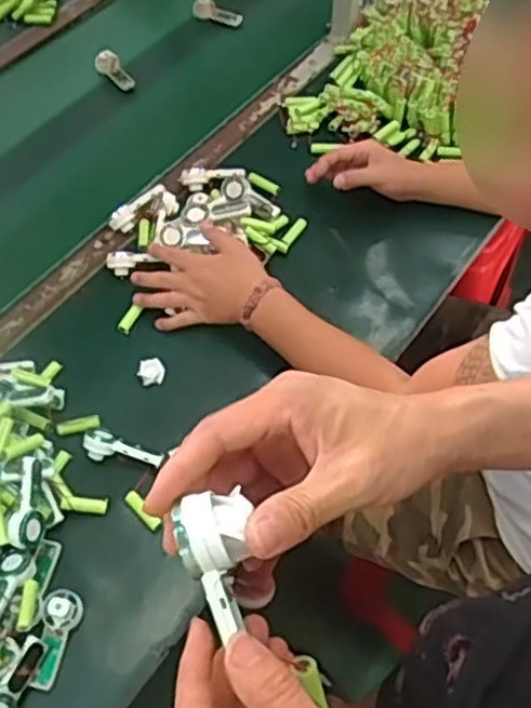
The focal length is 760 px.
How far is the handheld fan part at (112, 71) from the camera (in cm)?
130.0
